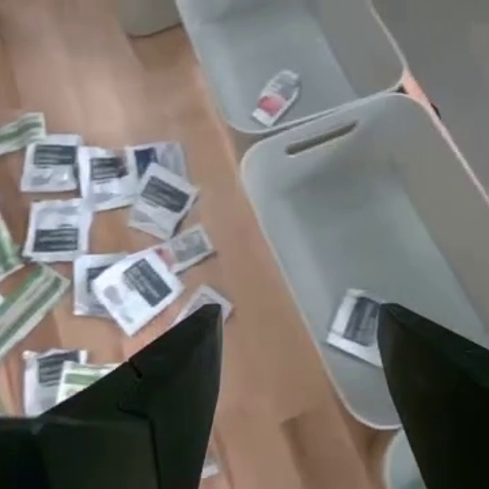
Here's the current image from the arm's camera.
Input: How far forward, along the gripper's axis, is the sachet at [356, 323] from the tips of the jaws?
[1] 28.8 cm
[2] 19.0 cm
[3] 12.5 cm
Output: 2
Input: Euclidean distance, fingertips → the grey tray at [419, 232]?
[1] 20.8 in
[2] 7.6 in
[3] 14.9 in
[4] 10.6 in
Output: 4
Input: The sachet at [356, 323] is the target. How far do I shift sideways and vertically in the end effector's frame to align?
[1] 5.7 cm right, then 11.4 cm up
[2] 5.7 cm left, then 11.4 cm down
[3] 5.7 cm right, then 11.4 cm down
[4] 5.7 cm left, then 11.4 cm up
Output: 3
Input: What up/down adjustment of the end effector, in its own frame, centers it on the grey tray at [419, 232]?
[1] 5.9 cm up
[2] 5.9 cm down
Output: 2
